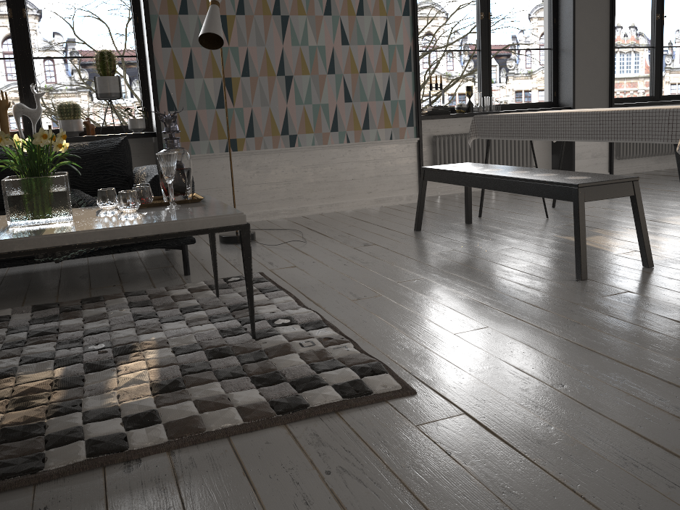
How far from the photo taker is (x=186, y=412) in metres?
1.88

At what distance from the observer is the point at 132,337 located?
257cm

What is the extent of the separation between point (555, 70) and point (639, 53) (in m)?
45.8

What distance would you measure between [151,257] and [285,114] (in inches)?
72.6

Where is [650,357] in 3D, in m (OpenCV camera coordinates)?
(1.02, 0.34, 2.12)

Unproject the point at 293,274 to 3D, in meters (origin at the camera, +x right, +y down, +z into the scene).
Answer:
(-0.25, 0.11, 3.51)

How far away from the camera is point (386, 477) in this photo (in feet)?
5.03

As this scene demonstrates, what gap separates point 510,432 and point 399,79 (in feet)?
14.7

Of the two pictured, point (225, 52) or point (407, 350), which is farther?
point (225, 52)

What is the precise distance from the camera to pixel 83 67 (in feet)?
107

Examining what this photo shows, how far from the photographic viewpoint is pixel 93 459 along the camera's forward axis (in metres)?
1.67

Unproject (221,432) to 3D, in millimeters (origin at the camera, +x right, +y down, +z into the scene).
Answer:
(-321, 480, 1774)

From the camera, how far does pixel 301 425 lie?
1.81 m

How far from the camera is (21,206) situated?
233 centimetres

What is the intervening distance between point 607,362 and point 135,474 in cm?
148

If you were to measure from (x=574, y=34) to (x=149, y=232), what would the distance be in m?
5.45

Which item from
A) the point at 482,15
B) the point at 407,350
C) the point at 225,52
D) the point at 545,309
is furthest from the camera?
the point at 482,15

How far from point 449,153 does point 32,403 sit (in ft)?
16.1

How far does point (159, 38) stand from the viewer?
488cm

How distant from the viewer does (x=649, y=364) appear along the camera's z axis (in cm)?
206

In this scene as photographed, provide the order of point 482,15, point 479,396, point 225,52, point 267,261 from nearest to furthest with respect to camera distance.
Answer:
point 479,396 < point 267,261 < point 225,52 < point 482,15

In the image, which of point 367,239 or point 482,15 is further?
point 482,15

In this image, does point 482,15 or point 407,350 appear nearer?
point 407,350
